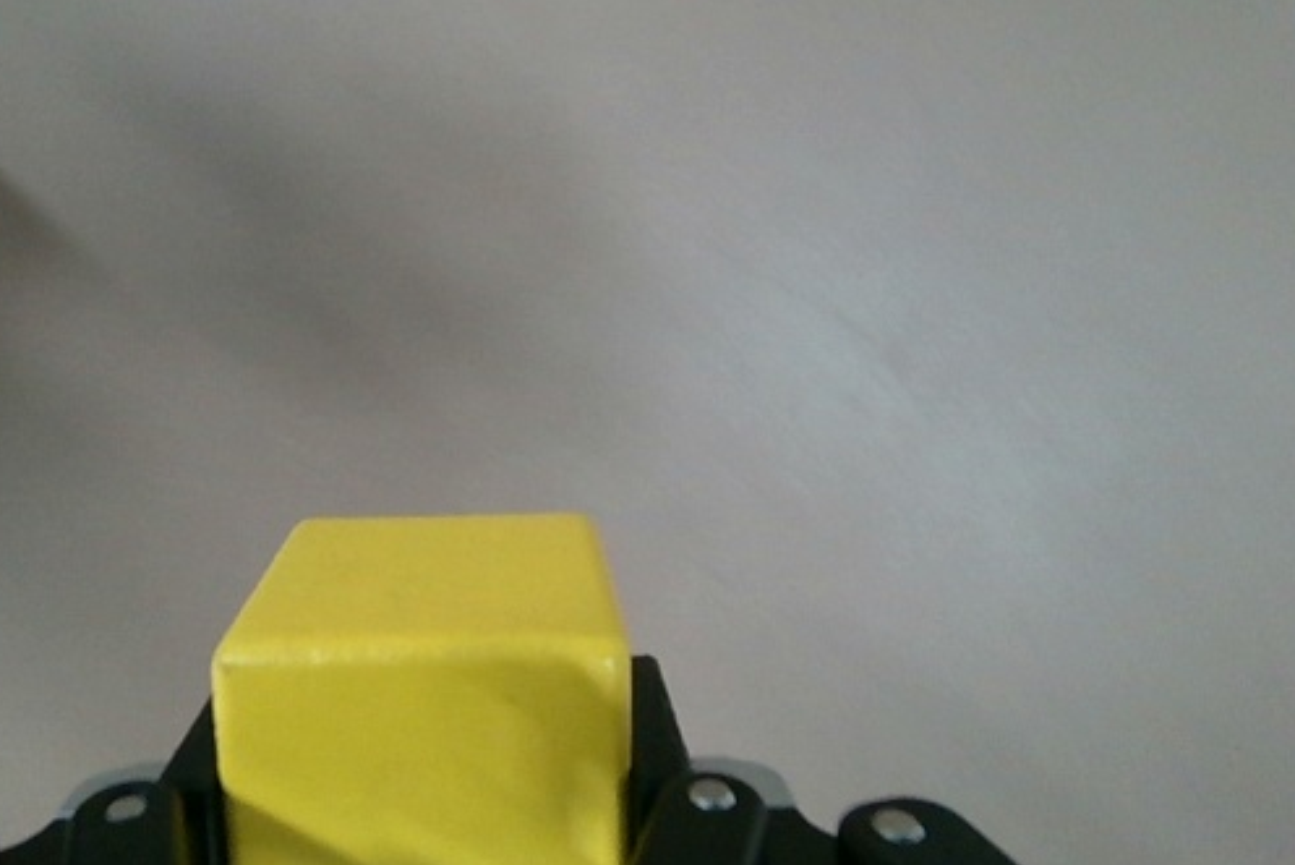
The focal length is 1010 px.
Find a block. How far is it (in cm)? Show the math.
Location: (426, 672)
Opposite edges: (218, 736), (627, 736)
Span in pixels = 627 - 218 = 409 px
Actual span ≈ 4.7 cm
Distance = focal length × actual span / span in pixels = 1010 × 4.7 / 409 = 11.6 cm
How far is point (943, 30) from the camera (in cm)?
34.4
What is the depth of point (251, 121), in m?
0.366
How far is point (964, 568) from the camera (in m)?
0.363
